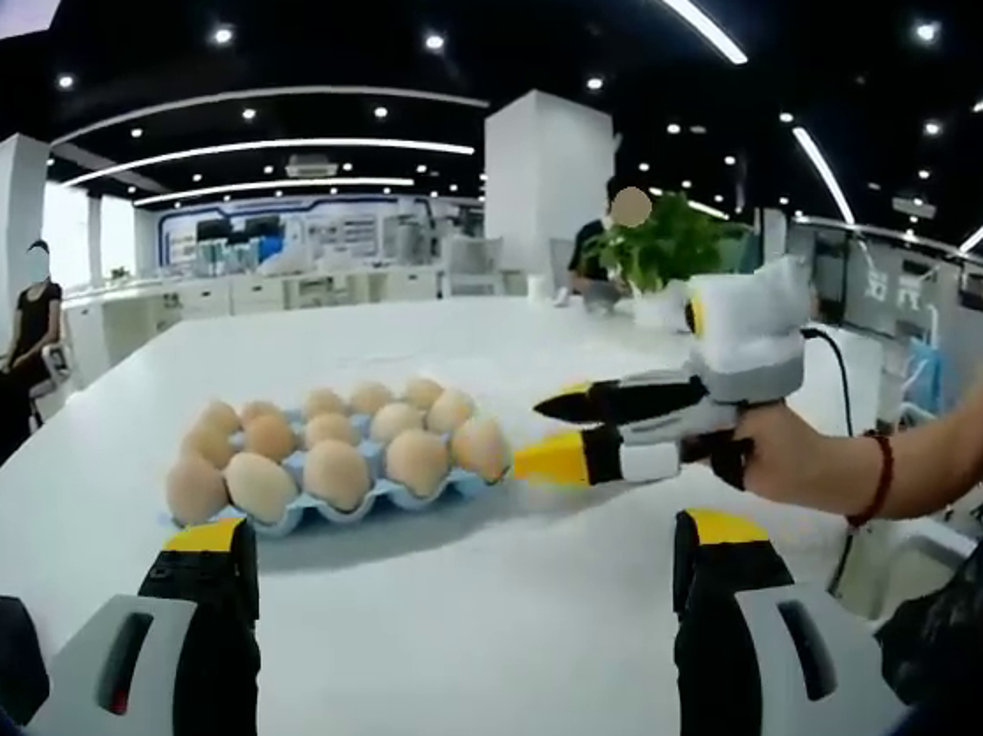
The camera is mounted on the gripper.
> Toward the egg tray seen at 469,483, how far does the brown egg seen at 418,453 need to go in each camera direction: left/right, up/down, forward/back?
right by 3.1 centimeters, down by 2.4 centimeters, forward by 1.1 centimeters
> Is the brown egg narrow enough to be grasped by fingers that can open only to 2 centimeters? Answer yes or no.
no
